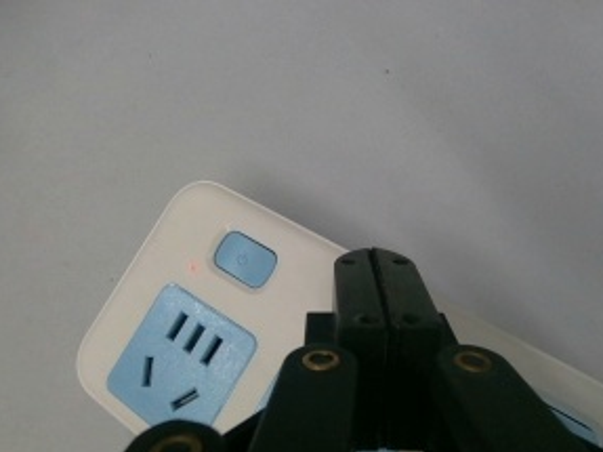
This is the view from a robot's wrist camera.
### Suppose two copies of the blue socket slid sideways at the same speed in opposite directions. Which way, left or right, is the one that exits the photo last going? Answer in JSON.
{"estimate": "right"}

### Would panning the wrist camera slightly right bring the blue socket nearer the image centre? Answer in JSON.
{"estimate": "no"}

